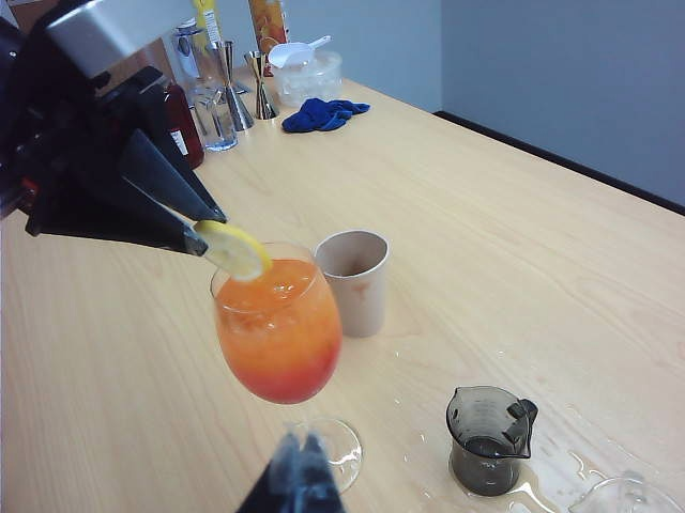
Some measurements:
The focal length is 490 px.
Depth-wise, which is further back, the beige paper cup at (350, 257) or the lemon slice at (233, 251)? It's the beige paper cup.
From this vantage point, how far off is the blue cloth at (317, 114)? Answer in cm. The camera is 96.3 cm from the blue cloth at (317, 114).
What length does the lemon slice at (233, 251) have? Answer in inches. I'd put the lemon slice at (233, 251) at 1.9 in.
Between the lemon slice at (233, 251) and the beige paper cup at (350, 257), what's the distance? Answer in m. Around 0.232 m.
